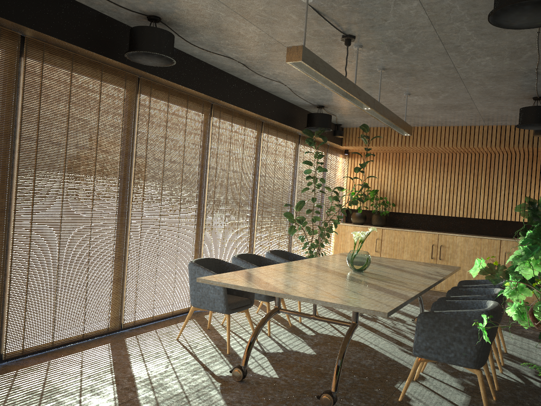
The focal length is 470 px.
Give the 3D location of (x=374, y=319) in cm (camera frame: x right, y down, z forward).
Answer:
(161, 179, 722)

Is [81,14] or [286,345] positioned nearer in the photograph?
[81,14]

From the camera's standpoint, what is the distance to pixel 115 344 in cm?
516

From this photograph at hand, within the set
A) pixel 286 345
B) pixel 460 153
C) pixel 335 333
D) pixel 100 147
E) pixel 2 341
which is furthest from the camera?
pixel 460 153

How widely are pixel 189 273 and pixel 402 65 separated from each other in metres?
3.64

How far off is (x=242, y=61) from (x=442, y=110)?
396 centimetres

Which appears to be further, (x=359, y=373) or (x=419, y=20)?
(x=359, y=373)

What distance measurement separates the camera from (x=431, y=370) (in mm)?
5067

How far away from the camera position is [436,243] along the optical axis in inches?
402

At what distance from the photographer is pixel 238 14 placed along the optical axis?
15.0ft

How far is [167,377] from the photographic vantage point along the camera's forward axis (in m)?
4.34

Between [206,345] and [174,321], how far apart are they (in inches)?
42.3

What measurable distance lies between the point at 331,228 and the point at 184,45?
512cm

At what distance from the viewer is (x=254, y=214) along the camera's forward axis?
8110 millimetres

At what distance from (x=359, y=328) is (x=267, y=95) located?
3.95 meters

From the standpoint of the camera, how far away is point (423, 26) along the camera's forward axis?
455cm

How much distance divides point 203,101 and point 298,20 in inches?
95.8

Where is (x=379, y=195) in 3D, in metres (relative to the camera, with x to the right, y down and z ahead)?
(2.66, -0.17, 11.47)

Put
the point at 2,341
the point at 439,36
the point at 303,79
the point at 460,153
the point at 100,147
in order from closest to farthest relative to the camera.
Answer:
the point at 2,341 < the point at 439,36 < the point at 100,147 < the point at 303,79 < the point at 460,153

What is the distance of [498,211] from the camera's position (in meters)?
10.3

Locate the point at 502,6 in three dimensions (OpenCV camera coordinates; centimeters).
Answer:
(150, -128, 304)

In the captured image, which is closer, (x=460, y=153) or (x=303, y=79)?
(x=303, y=79)

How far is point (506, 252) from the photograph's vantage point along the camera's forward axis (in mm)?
9525
